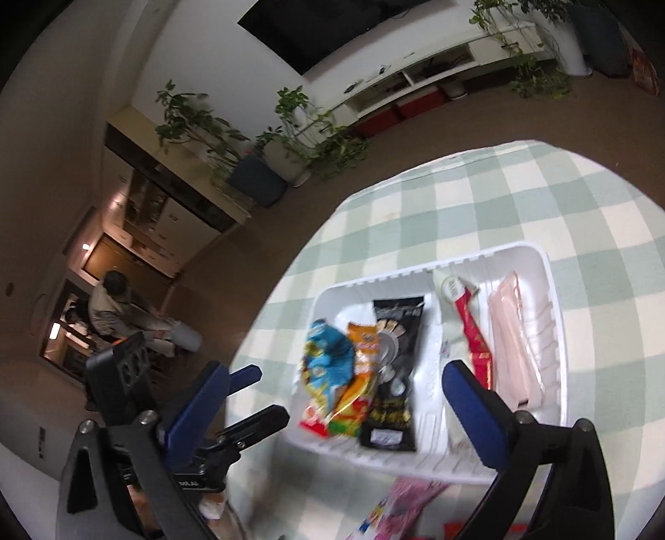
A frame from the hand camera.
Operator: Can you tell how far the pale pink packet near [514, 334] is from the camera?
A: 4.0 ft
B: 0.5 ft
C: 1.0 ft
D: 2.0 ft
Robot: B: 0.5 ft
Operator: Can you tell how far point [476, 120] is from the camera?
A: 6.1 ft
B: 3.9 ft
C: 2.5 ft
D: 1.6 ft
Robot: B: 3.9 ft
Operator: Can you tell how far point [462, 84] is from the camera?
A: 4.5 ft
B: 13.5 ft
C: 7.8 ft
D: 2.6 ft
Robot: A: 4.5 ft
